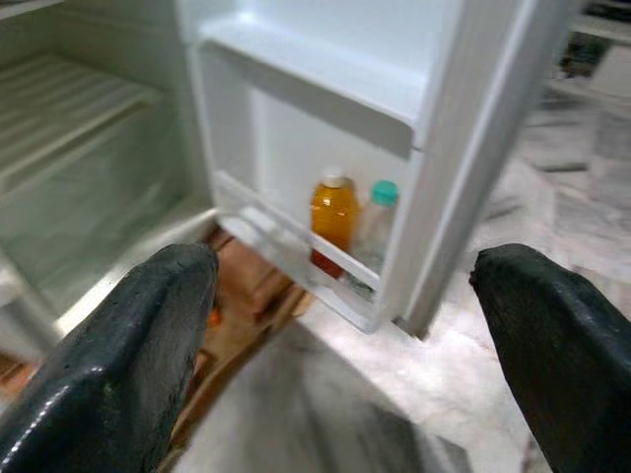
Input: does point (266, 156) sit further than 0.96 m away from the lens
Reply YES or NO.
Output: NO
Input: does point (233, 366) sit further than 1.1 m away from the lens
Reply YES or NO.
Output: NO
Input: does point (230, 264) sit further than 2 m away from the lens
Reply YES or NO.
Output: NO
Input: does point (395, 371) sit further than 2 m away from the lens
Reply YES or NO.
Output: NO
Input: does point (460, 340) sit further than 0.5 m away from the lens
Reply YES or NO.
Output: YES
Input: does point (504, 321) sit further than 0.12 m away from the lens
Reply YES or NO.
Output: NO
